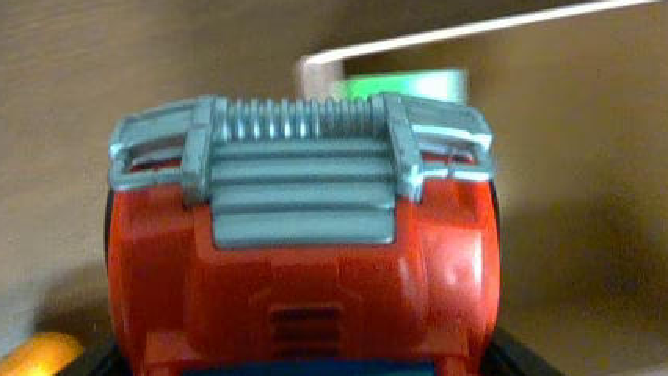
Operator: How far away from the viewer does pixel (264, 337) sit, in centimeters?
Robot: 7.1 centimeters
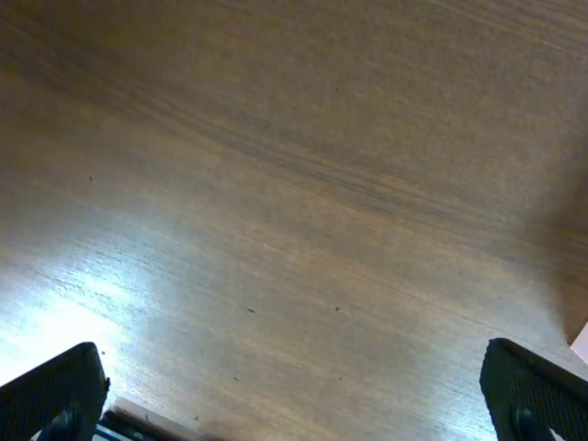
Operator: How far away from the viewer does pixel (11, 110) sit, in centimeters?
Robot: 40.7 centimeters
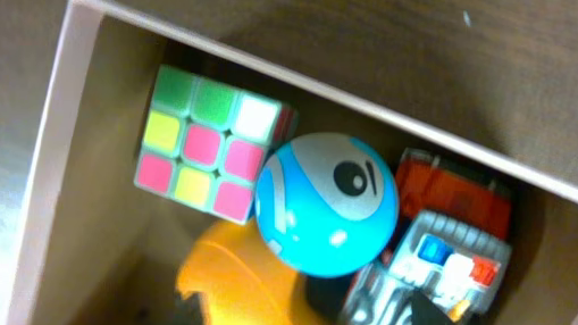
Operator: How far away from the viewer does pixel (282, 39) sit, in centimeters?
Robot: 20.6 centimeters
